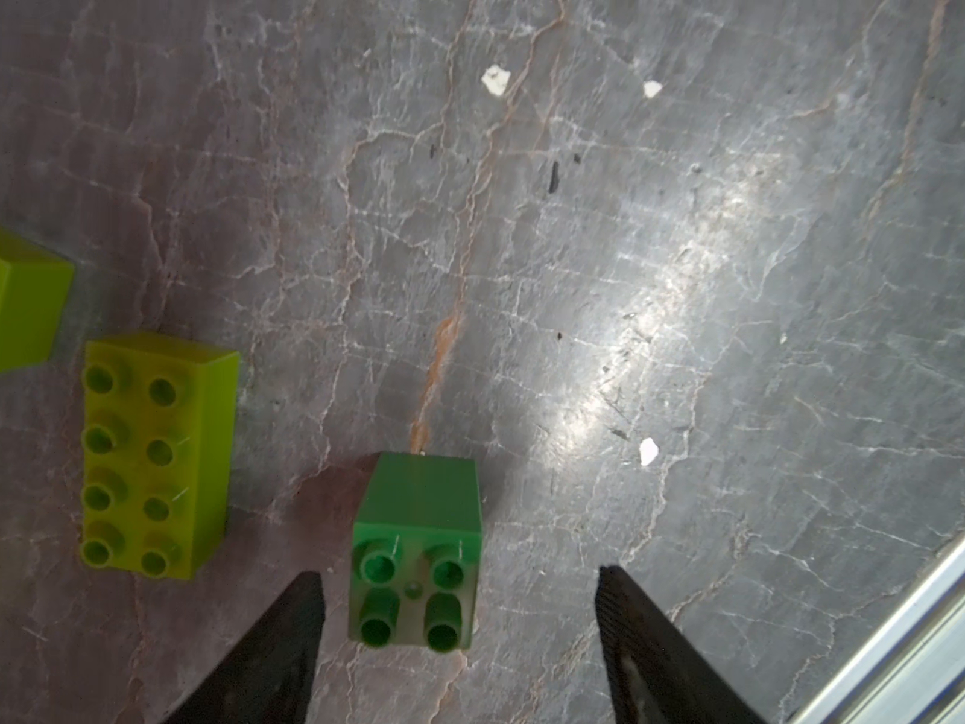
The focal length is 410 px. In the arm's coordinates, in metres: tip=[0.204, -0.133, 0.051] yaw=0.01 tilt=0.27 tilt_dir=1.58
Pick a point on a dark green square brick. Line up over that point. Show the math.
Dark green square brick: pixel (415, 552)
Where the gripper would land: (461, 583)
Offset right in the picture ~ -0.011 m
Offset up in the picture ~ 0.006 m
Picture right, in the arm's axes = (cos(yaw), sin(yaw)) = (cos(0.01), sin(0.01)) = (1.000, 0.010)
Picture up, in the arm's axes = (-sin(yaw), cos(yaw)) = (-0.010, 1.000)
Move = offset right * picture right + offset up * picture up = -0.011 * (1.000, 0.010) + 0.006 * (-0.010, 1.000) = (-0.011, 0.006) m
New position = tip + move = (0.204, -0.133) + (-0.011, 0.006) = (0.193, -0.127) m
Length of the move = sqrt((-0.011)**2 + 0.006**2) = 0.013 m
Lined up to begin with (within 0.02 m)? 0.013 < 0.02, so yes
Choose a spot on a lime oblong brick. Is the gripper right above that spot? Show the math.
Lime oblong brick: pixel (154, 450)
Where the gripper would land: (461, 583)
Offset right in the picture ~ -0.083 m
Offset up in the picture ~ 0.024 m
Picture right, in the arm's axes = (cos(yaw), sin(yaw)) = (cos(0.01), sin(0.01)) = (1.000, 0.010)
Picture up, in the arm's axes = (-sin(yaw), cos(yaw)) = (-0.010, 1.000)
Move = offset right * picture right + offset up * picture up = -0.083 * (1.000, 0.010) + 0.024 * (-0.010, 1.000) = (-0.083, 0.023) m
New position = tip + move = (0.204, -0.133) + (-0.083, 0.023) = (0.121, -0.110) m
Length of the move = sqrt((-0.083)**2 + 0.023**2) = 0.086 m
Lined up (within 0.02 m)? 0.086 >= 0.02, so no
